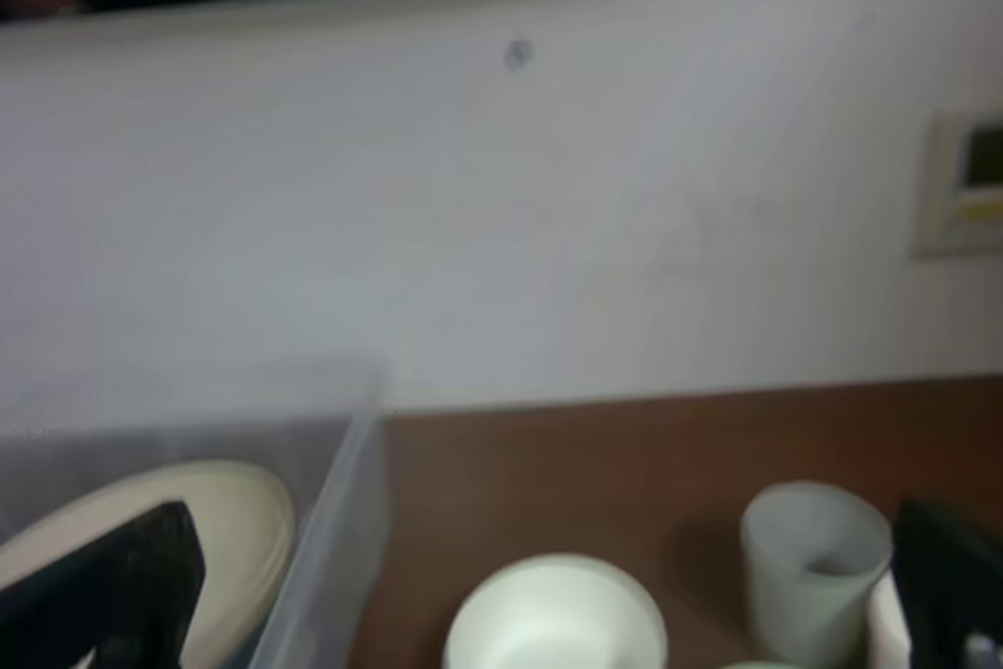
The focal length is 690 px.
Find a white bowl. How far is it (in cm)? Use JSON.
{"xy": [557, 614], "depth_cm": 42.8}
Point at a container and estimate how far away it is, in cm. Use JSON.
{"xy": [122, 423], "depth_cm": 52.5}
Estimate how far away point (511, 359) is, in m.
0.665
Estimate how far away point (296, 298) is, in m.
0.644
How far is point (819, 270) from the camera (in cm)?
62.3
